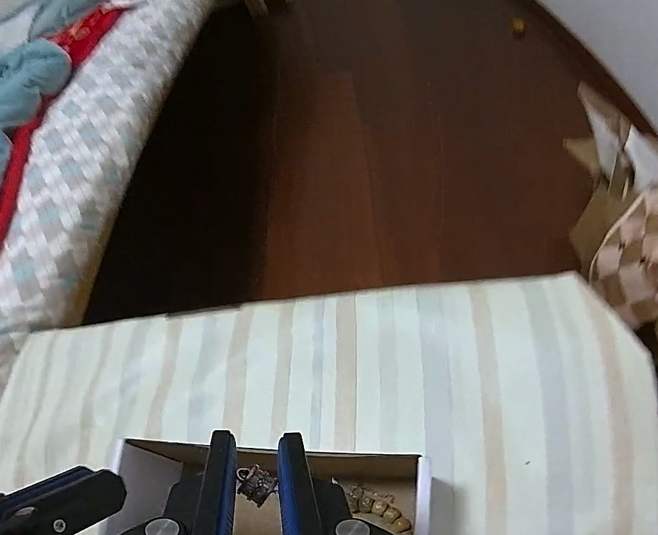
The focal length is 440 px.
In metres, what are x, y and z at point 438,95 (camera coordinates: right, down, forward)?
(0.319, -0.490, 1.148)

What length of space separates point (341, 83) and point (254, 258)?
0.680 m

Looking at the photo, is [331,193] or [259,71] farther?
[259,71]

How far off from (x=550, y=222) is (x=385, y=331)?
702mm

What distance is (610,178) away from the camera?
1.966 feet

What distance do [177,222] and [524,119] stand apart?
3.146ft

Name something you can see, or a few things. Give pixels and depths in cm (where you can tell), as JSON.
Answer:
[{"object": "box", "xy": [422, 490], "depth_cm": 17.2}, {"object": "small metal charm", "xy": [256, 481]}]

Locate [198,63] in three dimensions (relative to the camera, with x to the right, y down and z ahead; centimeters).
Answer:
(-52.0, -90.4, 169.4)

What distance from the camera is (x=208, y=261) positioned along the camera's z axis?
100.5 centimetres

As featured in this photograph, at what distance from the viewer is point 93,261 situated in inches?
21.34

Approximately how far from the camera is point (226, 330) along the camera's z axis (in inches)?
13.22

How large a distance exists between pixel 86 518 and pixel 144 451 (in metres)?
0.122

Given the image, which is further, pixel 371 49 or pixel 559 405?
pixel 371 49

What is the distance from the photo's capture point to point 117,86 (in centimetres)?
69.8

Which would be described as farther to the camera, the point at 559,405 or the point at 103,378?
the point at 103,378

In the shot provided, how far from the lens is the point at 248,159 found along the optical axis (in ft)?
3.903

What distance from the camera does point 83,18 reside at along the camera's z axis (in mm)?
1228

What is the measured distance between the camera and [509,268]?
2.641 feet
